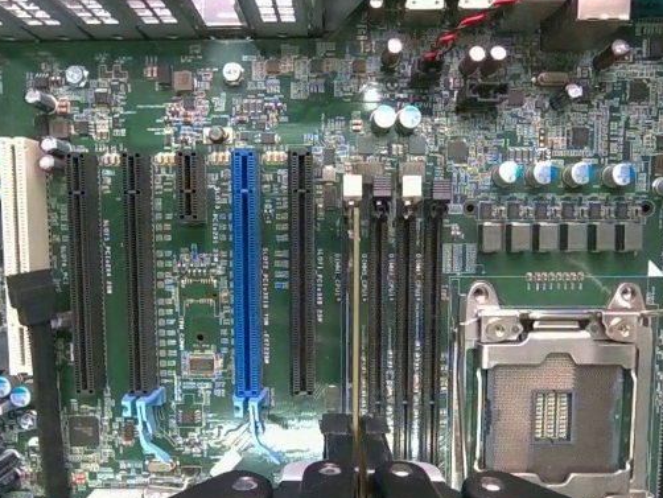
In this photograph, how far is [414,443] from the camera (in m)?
0.197

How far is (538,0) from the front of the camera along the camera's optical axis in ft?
0.553

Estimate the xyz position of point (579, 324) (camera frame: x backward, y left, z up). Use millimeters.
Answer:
(-194, -93, -28)

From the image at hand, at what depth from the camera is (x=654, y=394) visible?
19.8cm

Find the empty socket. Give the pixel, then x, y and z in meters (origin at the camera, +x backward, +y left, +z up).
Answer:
[554, 400], at (-0.196, -0.085, -0.058)

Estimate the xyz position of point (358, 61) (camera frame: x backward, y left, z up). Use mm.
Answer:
(-194, -10, 69)

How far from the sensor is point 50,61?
19.5 centimetres

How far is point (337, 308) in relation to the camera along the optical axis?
198 mm

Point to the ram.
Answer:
(357, 328)

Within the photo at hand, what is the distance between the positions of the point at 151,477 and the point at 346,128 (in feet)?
0.510

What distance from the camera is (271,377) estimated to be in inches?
7.84

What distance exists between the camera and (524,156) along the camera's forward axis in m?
0.195

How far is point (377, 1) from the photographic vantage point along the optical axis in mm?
183

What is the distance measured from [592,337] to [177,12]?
0.187 m

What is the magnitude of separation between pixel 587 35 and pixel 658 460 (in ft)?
0.531

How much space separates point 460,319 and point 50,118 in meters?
0.172
